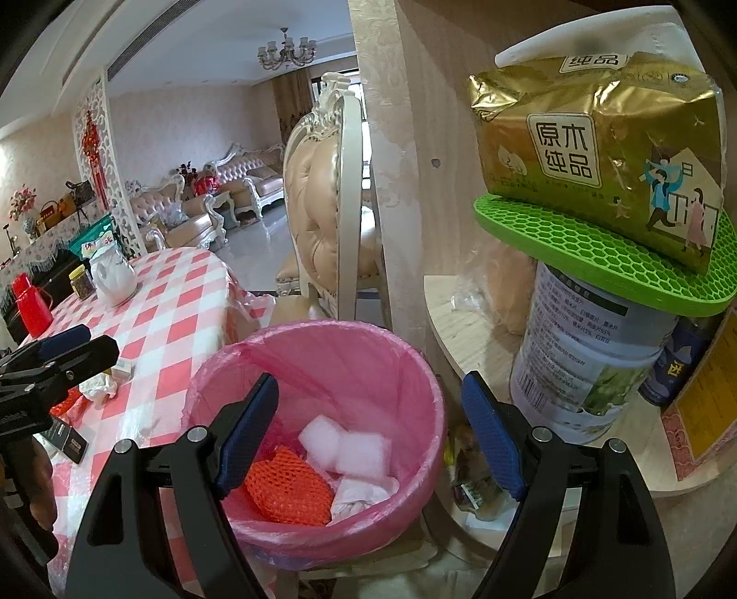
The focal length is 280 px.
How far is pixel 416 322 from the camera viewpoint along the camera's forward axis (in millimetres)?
430

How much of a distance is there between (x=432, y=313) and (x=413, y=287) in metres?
0.115

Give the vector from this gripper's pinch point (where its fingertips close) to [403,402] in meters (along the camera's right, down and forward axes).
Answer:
(0.035, 0.076, 0.181)

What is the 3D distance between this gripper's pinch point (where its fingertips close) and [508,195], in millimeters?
119

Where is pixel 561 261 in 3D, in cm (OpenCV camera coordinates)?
(6.5, -1.5, 8.1)

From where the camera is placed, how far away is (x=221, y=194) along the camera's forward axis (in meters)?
3.303

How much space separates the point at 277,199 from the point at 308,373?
4.766m

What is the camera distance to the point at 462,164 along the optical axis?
0.256 m

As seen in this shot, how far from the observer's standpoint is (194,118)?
3.030 metres

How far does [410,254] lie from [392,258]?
2.5 cm

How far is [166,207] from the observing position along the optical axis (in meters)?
2.617

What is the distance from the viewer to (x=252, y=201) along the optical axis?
3.587m

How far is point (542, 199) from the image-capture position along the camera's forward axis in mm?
108

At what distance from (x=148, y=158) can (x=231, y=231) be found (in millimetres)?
1724

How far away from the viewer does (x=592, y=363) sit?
0.108 meters

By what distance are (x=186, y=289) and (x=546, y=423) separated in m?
0.607

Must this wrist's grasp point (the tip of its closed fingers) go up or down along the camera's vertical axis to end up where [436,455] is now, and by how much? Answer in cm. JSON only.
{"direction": "down", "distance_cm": 6.7}

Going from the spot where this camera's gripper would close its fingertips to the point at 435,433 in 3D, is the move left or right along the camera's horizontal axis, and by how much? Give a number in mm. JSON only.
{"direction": "right", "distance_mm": 45}

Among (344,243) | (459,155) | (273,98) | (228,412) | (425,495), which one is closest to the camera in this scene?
(228,412)

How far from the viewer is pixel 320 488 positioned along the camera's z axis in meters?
0.299

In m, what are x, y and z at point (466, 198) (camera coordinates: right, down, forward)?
(0.101, -0.112, 0.276)

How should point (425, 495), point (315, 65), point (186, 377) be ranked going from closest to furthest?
point (425, 495), point (186, 377), point (315, 65)

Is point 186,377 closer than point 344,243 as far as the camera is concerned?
Yes

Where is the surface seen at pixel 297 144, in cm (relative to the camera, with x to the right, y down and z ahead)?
(-21.9, -47.1, 72.4)

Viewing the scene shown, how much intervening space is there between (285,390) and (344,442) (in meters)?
0.099

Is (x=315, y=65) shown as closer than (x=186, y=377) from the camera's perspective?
No

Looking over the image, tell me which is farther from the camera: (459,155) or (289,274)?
(289,274)
